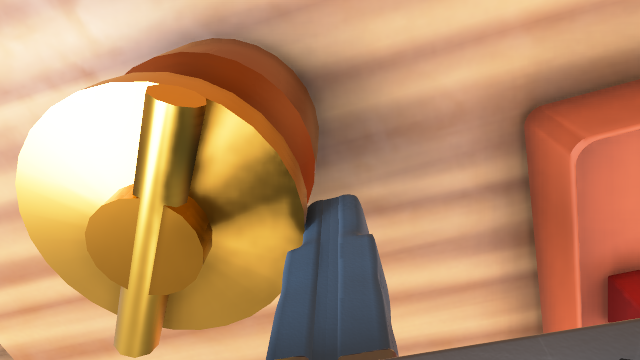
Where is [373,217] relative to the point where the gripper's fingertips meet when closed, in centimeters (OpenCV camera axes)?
(2.5, 0.7, 8.6)

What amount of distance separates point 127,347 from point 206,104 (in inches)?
3.57

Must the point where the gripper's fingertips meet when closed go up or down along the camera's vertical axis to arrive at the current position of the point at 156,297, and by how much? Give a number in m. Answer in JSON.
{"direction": "down", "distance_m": 0.024}

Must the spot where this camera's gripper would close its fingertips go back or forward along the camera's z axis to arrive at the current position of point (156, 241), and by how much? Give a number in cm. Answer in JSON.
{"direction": "back", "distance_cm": 3.3}

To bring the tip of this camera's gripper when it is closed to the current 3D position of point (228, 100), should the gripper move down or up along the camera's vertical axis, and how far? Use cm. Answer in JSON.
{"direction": "up", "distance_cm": 3.9}

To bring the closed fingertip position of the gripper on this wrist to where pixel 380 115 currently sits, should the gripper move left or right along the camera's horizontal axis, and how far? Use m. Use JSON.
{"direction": "right", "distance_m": 0.025}

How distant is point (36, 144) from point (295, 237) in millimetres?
85

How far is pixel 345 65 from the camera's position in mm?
201

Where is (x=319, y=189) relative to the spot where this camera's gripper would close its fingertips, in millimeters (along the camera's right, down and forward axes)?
(-7, -10, 79)

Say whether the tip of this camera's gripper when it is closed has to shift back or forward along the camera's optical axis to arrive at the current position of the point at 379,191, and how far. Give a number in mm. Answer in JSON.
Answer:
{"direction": "forward", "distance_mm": 78}

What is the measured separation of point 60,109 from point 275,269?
3.26 inches

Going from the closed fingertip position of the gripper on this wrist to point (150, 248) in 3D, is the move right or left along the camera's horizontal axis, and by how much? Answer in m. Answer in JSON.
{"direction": "left", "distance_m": 0.058}

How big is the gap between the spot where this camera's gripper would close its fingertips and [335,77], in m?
0.084

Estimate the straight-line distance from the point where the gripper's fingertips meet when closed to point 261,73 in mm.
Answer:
66

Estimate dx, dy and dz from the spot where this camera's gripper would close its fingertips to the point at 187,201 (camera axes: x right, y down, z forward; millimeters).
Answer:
(-47, -9, -31)

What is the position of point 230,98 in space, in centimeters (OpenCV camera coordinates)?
(-2.8, -2.5, 12.4)

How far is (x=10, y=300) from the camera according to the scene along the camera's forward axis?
0.279 metres

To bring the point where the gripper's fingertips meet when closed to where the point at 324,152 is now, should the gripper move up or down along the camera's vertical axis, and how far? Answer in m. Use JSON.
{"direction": "up", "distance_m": 0.030}

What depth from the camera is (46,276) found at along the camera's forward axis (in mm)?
268

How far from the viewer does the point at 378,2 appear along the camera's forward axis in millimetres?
188
